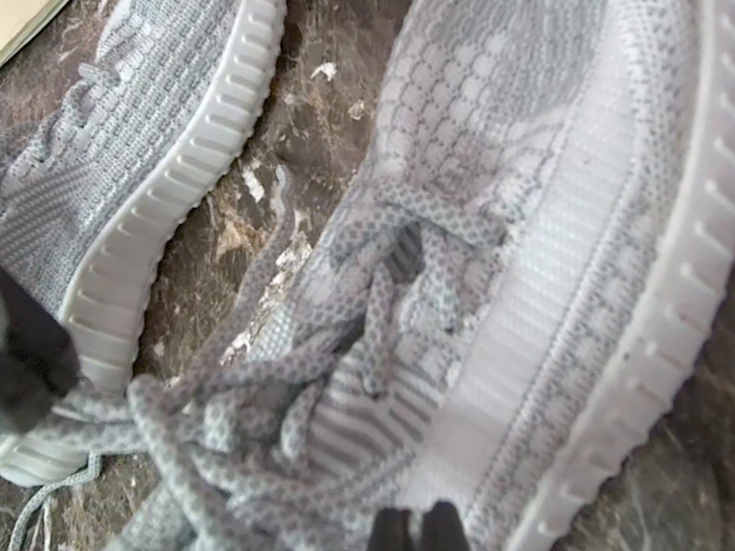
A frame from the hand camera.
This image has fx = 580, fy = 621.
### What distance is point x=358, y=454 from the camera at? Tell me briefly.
Looks like 0.118 metres.

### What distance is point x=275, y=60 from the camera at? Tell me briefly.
Looks like 0.226 metres.

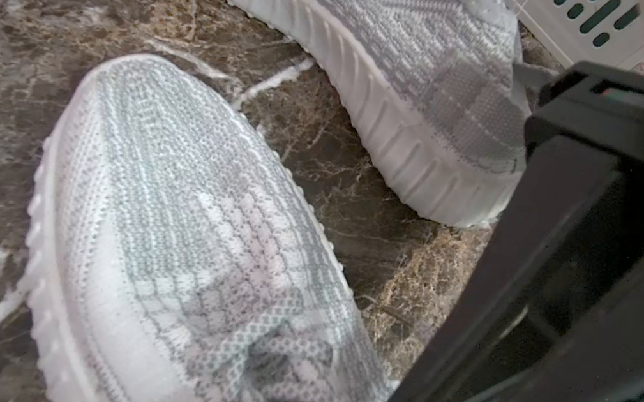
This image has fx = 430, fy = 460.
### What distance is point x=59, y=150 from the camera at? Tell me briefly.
Looks like 0.152 metres.

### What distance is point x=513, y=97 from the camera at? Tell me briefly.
Looks like 0.152 metres.

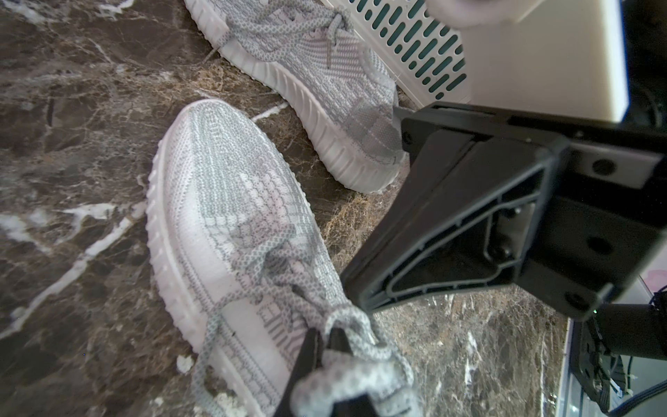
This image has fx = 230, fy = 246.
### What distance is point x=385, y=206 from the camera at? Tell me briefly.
Looks like 0.228 metres.

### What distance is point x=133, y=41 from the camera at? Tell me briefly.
Looks like 0.163 metres.

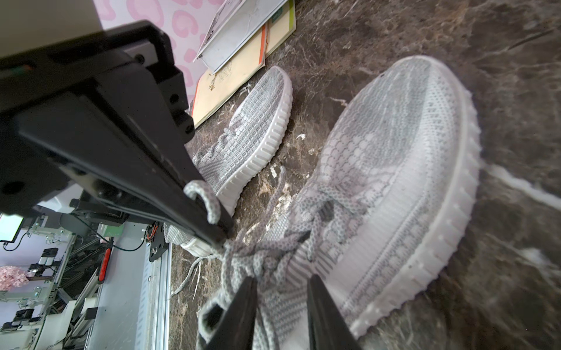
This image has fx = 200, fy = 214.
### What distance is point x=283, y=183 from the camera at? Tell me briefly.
Looks like 0.218 metres.

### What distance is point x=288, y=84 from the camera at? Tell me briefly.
Looks like 0.227 metres.

